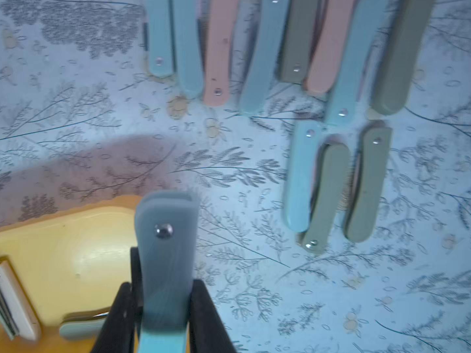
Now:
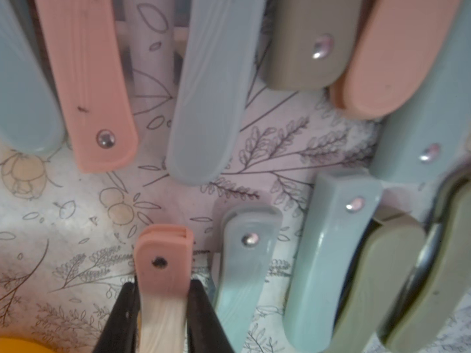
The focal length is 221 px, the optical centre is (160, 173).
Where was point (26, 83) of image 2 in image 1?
[195, 69]
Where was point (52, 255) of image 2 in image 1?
[176, 150]
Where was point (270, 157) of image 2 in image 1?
[279, 112]
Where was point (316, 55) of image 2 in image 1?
[295, 70]
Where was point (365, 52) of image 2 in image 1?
[312, 70]
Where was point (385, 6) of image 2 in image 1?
[317, 57]
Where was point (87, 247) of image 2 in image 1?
[193, 148]
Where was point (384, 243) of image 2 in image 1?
[332, 156]
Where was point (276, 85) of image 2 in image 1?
[281, 79]
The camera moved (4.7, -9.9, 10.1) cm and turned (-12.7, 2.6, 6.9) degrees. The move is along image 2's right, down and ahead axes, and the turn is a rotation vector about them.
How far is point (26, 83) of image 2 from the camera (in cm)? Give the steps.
Same point in image 1: (195, 69)
Lens distortion: small, but non-square pixels can throw off triangulation
Depth ~ 6.2 cm
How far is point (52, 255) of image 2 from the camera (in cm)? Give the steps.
Same point in image 1: (176, 150)
Lens distortion: small, but non-square pixels can throw off triangulation
Depth ~ 9.6 cm
